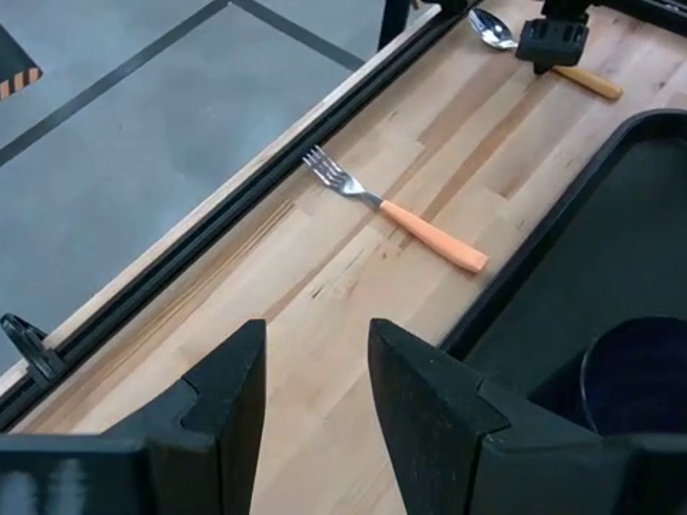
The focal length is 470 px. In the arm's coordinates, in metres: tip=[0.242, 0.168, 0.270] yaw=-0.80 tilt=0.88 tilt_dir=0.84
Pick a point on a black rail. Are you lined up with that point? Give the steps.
Black rail: at (179, 258)
Spot straight below the gripper: (325, 474)
Error right in the picture: about -0.128 m
Error up in the picture: about 0.184 m
Picture right, in the arm's axes = (cos(yaw), sin(yaw)) = (cos(-0.80), sin(-0.80)) = (0.697, -0.717)
Picture up, in the arm's axes = (-sin(yaw), cos(yaw)) = (0.717, 0.697)
Move = error right * picture right + error up * picture up = -0.128 * (0.697, -0.717) + 0.184 * (0.717, 0.697) = (0.043, 0.220) m
Goal = tip + move = (0.242, 0.168) + (0.043, 0.220) = (0.285, 0.388) m
Length of the move = sqrt(0.043^2 + 0.220^2) = 0.224 m
Lined up (within 0.02 m)? 0.224 >= 0.02, so no
